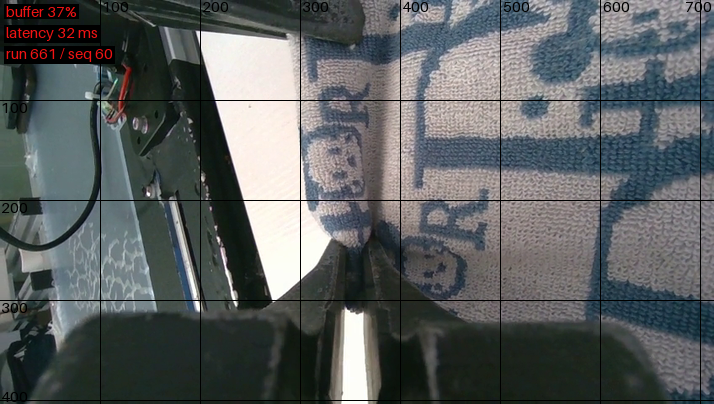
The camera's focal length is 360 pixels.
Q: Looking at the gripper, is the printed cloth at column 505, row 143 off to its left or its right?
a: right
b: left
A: a
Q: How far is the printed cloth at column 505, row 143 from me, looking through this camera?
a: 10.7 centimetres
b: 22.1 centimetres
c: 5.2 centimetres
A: a
